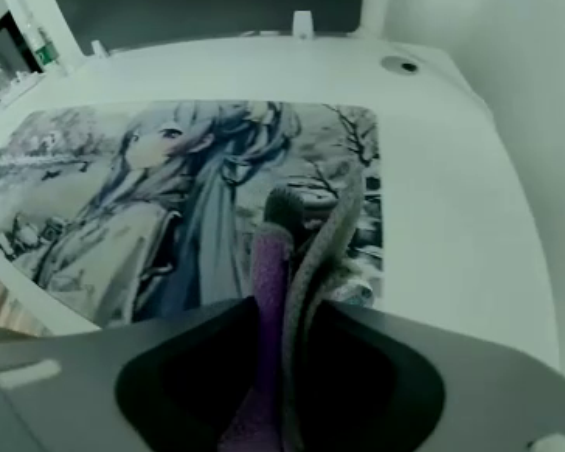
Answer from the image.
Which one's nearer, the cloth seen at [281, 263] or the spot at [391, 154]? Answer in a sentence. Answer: Of the two, the cloth seen at [281, 263] and the spot at [391, 154], the one nearest the camera is the cloth seen at [281, 263].
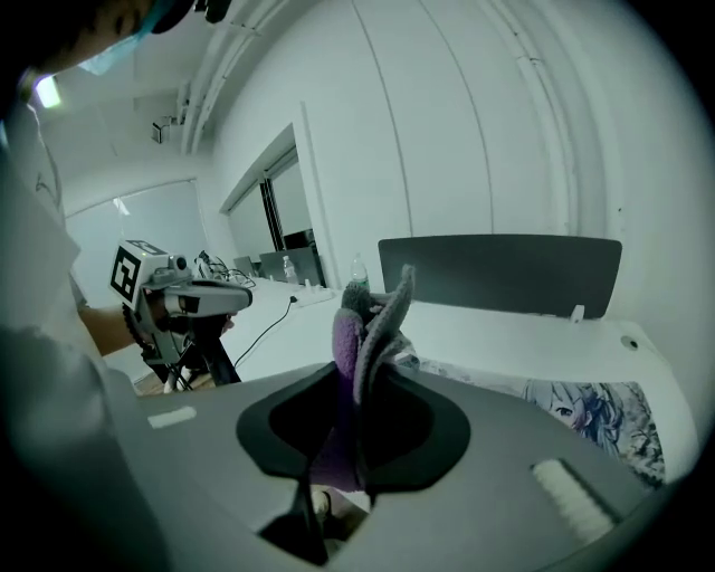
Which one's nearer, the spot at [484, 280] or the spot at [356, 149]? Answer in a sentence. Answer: Of the two, the spot at [484, 280] and the spot at [356, 149], the one nearest the camera is the spot at [484, 280].
